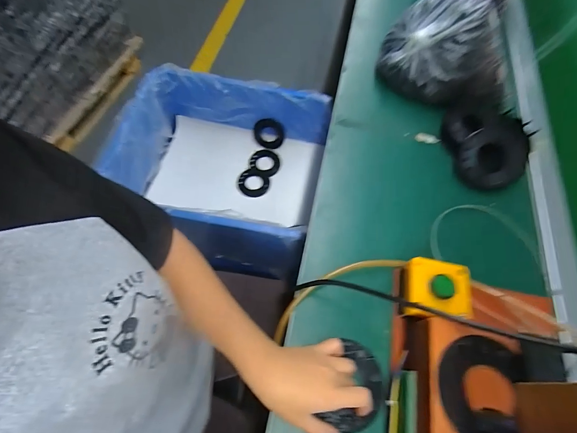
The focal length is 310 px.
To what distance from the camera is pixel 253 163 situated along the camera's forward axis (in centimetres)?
92.9

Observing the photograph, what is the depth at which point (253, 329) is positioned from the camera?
0.35 metres

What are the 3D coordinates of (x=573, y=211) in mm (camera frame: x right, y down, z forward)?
(548, -10, 593)

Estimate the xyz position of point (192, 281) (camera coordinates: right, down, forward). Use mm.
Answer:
(-112, 76, 360)

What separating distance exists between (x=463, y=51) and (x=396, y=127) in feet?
0.49

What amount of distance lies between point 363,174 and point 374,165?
26 mm

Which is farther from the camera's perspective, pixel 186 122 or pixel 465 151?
pixel 186 122

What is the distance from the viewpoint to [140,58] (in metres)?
1.50

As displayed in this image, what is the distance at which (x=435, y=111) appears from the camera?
57.0 cm

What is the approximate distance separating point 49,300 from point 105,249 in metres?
0.05

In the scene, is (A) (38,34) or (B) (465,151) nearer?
(B) (465,151)

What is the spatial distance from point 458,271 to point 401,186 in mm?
188

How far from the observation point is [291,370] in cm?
32.5

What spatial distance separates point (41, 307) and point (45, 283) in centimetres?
1.6

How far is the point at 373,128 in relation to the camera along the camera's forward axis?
0.56 m

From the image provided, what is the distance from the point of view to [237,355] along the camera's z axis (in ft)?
1.09

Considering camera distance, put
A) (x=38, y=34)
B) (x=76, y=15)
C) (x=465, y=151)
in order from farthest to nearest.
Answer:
(x=76, y=15) → (x=38, y=34) → (x=465, y=151)

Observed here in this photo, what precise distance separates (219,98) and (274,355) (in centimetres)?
70.4

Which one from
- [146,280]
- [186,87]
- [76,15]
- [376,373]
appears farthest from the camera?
[76,15]

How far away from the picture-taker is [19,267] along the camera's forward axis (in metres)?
0.20

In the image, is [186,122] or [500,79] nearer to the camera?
[500,79]

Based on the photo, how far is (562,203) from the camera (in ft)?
1.95

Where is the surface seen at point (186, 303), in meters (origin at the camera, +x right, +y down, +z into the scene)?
(-0.114, 0.097, 0.346)
